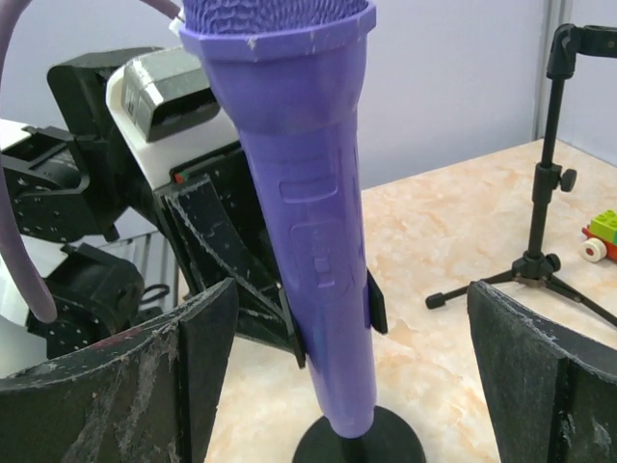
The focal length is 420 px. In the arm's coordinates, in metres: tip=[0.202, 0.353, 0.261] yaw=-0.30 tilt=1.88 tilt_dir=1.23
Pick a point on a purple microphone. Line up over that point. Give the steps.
Purple microphone: at (280, 48)
Going straight down, the gripper lands at: (352, 291)
Offset right in the picture ≈ -0.006 m
Offset up in the picture ≈ -0.015 m (measured in the arm's xy plane; from this camera angle, the point appears above the landing spot)
Picture right, in the arm's axes = (cos(yaw), sin(yaw)) = (cos(-0.30), sin(-0.30)) = (0.955, -0.296)
Picture up, in the arm's axes = (-sin(yaw), cos(yaw)) = (0.296, 0.955)
Move = offset right * picture right + offset up * picture up = -0.006 * (0.955, -0.296) + (-0.015) * (0.296, 0.955) = (-0.010, -0.013) m
New position = tip + move = (0.202, 0.353) + (-0.010, -0.013) = (0.192, 0.340) m
Length of the move = sqrt((-0.010)^2 + (-0.013)^2) = 0.016 m
Already lined up (within 0.02 m)? 0.016 < 0.02, so yes
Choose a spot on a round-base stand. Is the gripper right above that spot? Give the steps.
Round-base stand: at (388, 444)
Going straight down, the gripper lands at: (352, 291)
Offset right in the picture ≈ 0.000 m
Offset up in the picture ≈ 0.081 m (measured in the arm's xy plane; from this camera angle, the point appears below the landing spot)
Picture right, in the arm's axes = (cos(yaw), sin(yaw)) = (cos(-0.30), sin(-0.30)) = (0.955, -0.296)
Picture up, in the arm's axes = (-sin(yaw), cos(yaw)) = (0.296, 0.955)
Move = offset right * picture right + offset up * picture up = 0.000 * (0.955, -0.296) + 0.081 * (0.296, 0.955) = (0.024, 0.077) m
New position = tip + move = (0.202, 0.353) + (0.024, 0.077) = (0.226, 0.430) m
Length of the move = sqrt(0.024^2 + 0.077^2) = 0.081 m
Lined up (within 0.02 m)? 0.081 >= 0.02, so no
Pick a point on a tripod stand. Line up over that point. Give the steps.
Tripod stand: at (594, 40)
Going straight down, the gripper lands at: (352, 291)
Offset right in the picture ≈ 0.192 m
Offset up in the picture ≈ 0.238 m
Picture right, in the arm's axes = (cos(yaw), sin(yaw)) = (cos(-0.30), sin(-0.30)) = (0.955, -0.296)
Picture up, in the arm's axes = (-sin(yaw), cos(yaw)) = (0.296, 0.955)
Move = offset right * picture right + offset up * picture up = 0.192 * (0.955, -0.296) + 0.238 * (0.296, 0.955) = (0.254, 0.170) m
New position = tip + move = (0.202, 0.353) + (0.254, 0.170) = (0.456, 0.523) m
Length of the move = sqrt(0.254^2 + 0.170^2) = 0.306 m
Already lined up (within 0.02 m)? 0.306 >= 0.02, so no
